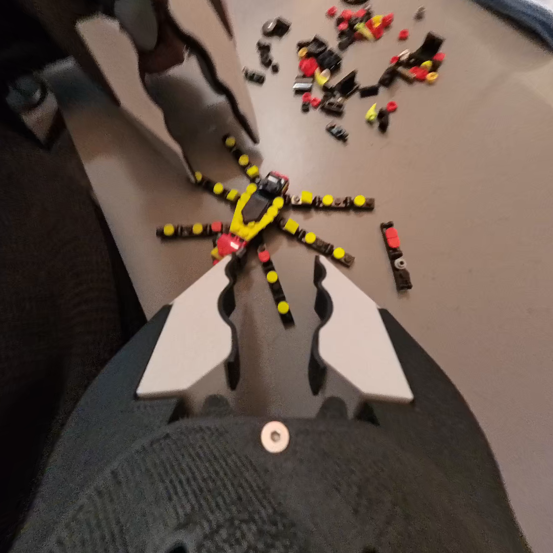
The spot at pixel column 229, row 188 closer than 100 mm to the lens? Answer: no
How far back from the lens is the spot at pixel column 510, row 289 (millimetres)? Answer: 161 mm or so.
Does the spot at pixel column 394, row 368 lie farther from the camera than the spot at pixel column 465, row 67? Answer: no
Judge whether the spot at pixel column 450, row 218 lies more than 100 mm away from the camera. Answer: yes
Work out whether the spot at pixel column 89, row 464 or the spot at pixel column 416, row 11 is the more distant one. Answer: Probably the spot at pixel column 416, row 11.
